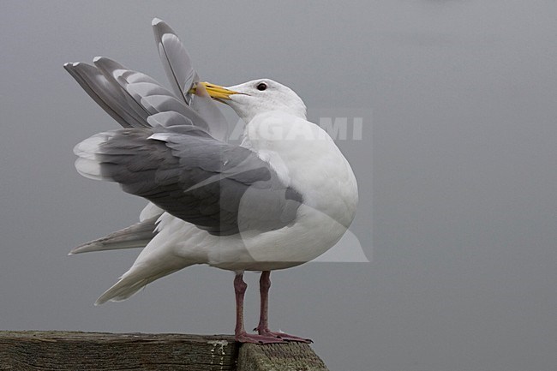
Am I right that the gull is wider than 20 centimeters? yes
